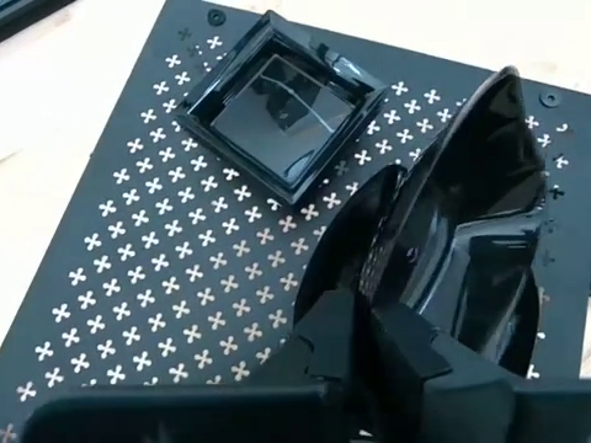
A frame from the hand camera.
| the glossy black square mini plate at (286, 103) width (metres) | 0.062 |
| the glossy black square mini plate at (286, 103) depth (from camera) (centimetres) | 16.8 |
